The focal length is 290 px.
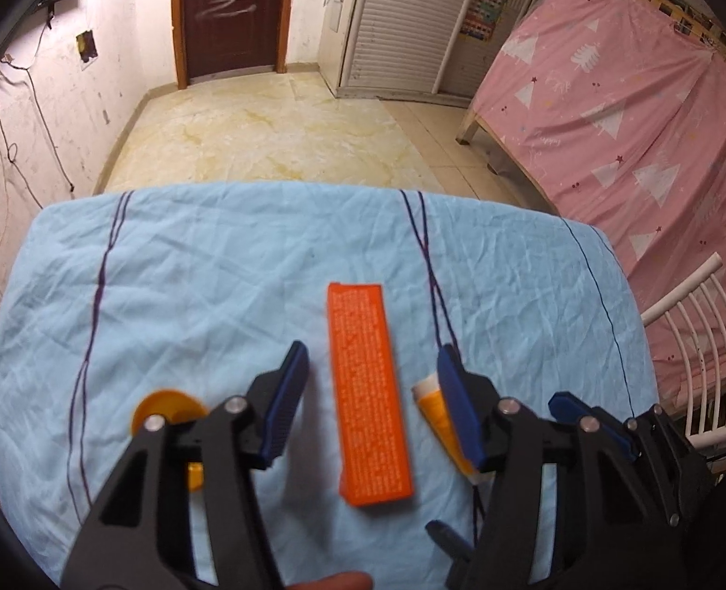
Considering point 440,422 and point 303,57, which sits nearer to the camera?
point 440,422

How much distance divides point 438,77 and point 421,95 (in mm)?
195

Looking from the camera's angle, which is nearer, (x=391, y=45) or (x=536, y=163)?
(x=536, y=163)

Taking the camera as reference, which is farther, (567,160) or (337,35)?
(337,35)

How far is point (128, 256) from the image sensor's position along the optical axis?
129 millimetres

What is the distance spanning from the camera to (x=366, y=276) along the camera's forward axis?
0.153 meters

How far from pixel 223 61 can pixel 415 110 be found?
1555 mm

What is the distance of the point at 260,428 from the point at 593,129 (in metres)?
1.484

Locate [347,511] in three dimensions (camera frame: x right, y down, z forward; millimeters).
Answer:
(-7, 94, 99)

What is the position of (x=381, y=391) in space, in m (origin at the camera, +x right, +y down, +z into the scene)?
(0.007, 0.036, 0.105)

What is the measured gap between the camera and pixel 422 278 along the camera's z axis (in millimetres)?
160

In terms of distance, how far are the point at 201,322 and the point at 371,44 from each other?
6.435ft

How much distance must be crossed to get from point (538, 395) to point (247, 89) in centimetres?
226.0

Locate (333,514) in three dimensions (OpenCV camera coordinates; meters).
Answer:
(-0.013, 0.094, 0.098)

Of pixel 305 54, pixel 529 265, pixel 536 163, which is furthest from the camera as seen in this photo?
pixel 305 54

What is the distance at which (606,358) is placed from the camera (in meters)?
0.160

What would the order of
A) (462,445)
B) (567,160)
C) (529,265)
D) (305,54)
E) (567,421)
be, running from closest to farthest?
(462,445) < (567,421) < (529,265) < (567,160) < (305,54)

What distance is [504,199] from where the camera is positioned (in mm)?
1413

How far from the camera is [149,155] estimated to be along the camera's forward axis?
1133 mm

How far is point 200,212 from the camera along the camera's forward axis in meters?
0.151

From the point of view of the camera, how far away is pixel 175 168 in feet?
3.661

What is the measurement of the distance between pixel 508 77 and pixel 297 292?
5.502ft

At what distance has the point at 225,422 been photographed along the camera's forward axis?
70 millimetres
